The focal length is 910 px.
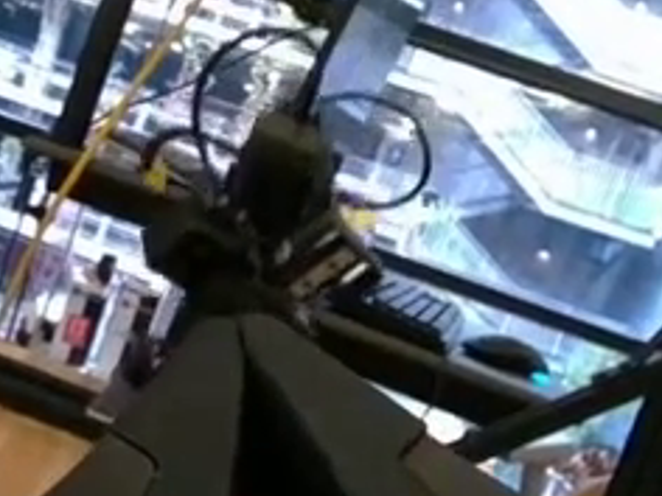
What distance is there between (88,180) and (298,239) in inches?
28.12

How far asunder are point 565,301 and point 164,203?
333.8cm

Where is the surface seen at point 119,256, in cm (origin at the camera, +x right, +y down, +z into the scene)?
(-92.0, 3.8, 385.6)

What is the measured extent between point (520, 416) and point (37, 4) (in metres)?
3.16

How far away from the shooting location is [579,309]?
3841mm

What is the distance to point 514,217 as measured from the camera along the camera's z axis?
3796 mm

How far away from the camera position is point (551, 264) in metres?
3.82

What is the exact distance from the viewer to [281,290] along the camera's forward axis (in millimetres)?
595

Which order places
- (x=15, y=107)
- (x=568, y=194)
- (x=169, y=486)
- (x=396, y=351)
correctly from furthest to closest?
(x=568, y=194) > (x=15, y=107) > (x=396, y=351) > (x=169, y=486)

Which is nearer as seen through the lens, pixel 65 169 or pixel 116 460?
pixel 116 460

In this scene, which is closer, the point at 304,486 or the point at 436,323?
the point at 304,486

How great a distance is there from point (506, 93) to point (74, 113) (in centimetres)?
269.1

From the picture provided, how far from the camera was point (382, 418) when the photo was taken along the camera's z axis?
7.9 cm

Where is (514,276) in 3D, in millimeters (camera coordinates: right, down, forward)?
(699, 106, 3814)

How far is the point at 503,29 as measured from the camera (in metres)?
3.74

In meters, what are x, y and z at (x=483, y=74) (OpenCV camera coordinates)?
(0.581, -0.690, 3.742)

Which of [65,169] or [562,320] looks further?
[562,320]

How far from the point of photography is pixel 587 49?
376.3 centimetres

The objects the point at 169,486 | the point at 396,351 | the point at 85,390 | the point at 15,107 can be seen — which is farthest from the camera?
the point at 15,107

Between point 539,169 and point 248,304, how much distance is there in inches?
131.11

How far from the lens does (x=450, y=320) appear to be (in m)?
1.34

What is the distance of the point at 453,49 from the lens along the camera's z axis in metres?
3.73

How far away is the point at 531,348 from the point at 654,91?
108.50 inches
